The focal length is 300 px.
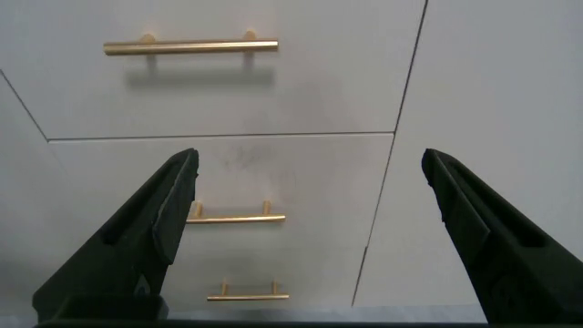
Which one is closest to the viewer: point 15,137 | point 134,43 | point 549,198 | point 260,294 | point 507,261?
point 507,261

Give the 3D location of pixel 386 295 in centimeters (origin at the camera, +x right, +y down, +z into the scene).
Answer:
(20.4, 28.0, 62.4)

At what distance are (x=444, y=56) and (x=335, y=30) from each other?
0.12 metres

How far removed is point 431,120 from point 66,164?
0.45 metres

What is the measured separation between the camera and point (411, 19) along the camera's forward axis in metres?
0.29

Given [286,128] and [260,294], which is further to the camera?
[260,294]

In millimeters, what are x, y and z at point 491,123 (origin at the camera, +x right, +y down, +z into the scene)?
(246, -47, 362)

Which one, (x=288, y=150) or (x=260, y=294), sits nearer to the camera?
(x=288, y=150)

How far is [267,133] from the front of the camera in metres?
0.36

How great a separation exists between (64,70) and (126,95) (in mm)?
57

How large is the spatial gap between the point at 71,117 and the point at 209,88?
0.16m

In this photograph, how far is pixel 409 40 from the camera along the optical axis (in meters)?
0.30

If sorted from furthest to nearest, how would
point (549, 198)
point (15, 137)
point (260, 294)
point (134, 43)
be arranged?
point (260, 294), point (549, 198), point (15, 137), point (134, 43)

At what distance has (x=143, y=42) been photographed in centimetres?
26.5

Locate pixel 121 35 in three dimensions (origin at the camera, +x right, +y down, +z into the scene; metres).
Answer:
(-0.156, -0.117, 0.277)

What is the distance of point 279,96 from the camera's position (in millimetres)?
330

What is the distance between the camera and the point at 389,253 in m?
0.52

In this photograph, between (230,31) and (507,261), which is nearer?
(507,261)

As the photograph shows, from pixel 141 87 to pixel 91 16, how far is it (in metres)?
0.07

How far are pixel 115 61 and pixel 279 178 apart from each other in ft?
0.75

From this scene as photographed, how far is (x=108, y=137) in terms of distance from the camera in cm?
35.2

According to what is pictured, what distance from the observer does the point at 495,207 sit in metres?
0.09

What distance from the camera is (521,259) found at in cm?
6.9
